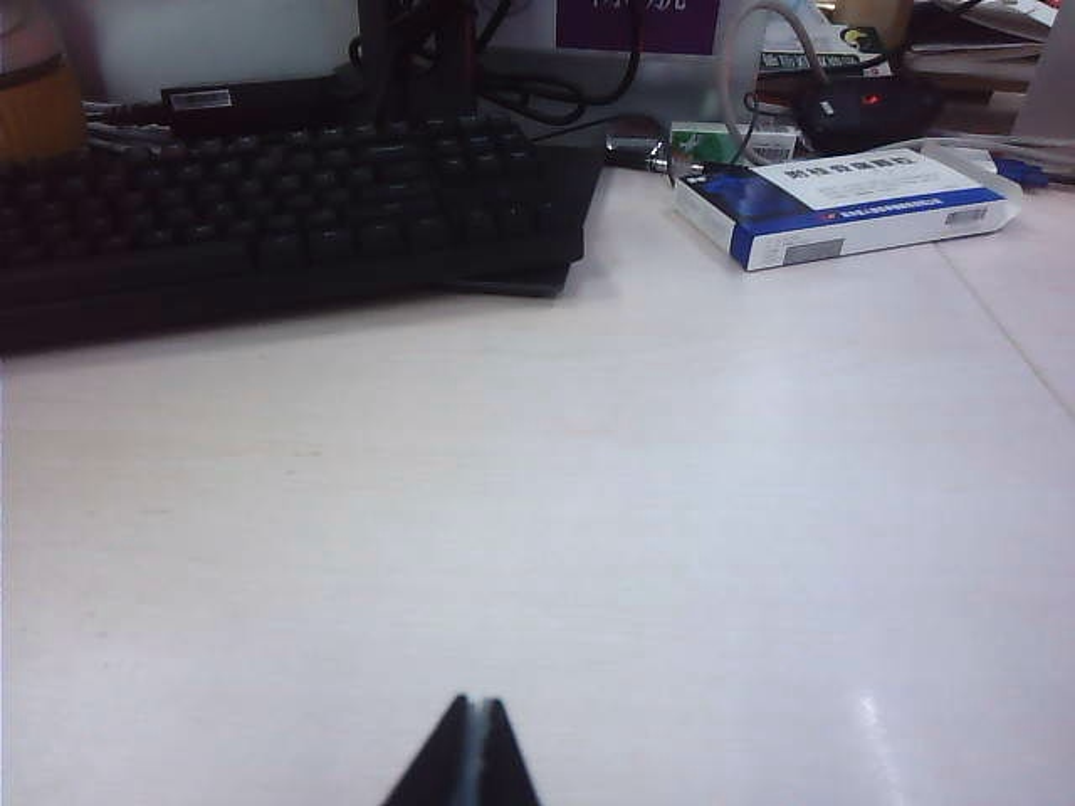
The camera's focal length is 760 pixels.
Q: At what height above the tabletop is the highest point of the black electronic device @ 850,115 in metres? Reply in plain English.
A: It reaches 0.05 m.
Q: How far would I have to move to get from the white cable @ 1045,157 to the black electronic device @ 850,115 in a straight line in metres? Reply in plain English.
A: Best guess: 0.15 m.
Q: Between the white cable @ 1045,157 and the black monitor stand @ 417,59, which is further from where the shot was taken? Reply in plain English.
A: The white cable is further.
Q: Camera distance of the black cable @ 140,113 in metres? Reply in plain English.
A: Depth: 0.55 m.
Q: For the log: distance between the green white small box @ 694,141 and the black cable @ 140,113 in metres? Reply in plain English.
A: 0.40 m or so.
